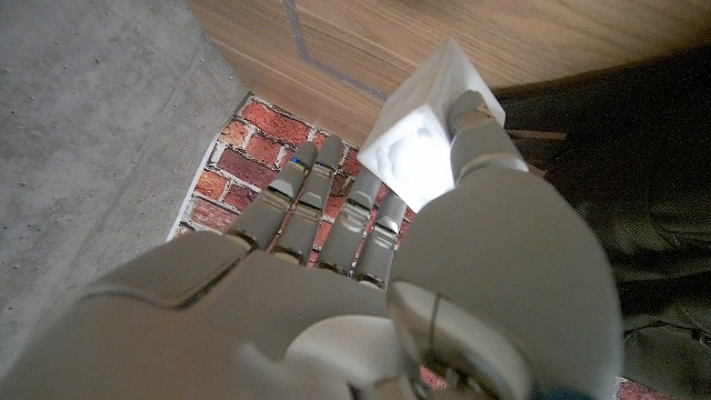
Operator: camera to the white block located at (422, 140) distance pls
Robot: 11.4 cm
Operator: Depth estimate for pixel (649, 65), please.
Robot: 18.2 cm
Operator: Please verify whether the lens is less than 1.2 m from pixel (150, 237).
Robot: yes
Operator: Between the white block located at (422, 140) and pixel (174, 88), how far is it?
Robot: 53.9 cm
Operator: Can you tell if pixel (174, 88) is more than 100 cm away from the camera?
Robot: no
